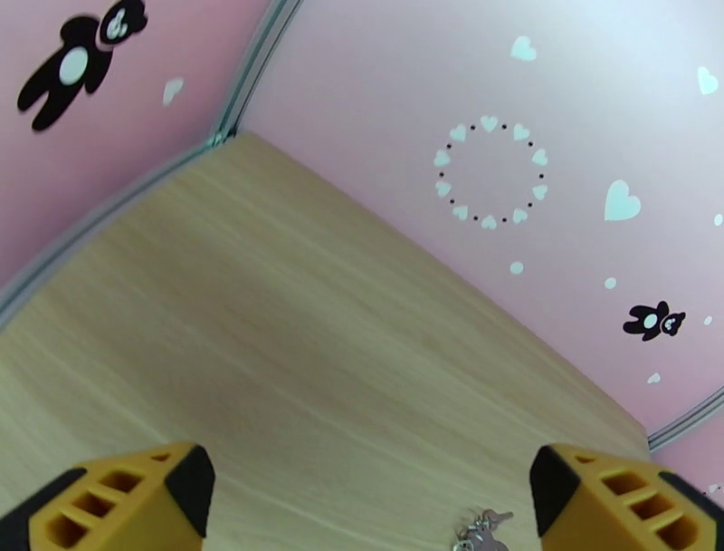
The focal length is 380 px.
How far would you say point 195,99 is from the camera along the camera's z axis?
1.445 feet

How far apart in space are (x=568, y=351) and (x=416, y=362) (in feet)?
1.29

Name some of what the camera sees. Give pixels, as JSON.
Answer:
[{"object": "keyring", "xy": [480, 531]}]

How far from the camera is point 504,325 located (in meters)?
0.59

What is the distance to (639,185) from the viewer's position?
17.45 inches

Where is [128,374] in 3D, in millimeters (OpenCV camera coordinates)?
(-190, 71, 243)

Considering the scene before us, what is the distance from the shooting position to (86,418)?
201mm

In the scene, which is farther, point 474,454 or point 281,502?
point 474,454

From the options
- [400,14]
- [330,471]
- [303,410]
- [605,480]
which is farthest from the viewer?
[400,14]

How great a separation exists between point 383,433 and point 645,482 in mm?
304

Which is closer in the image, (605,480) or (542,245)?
(605,480)

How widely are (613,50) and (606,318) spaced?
459 millimetres

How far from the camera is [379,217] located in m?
0.58

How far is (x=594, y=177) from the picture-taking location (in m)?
0.46

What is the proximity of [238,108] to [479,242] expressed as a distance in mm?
436

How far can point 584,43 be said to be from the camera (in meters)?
0.36

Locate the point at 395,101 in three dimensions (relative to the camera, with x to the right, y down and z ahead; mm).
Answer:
(33, -253, 485)

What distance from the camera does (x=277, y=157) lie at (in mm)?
534
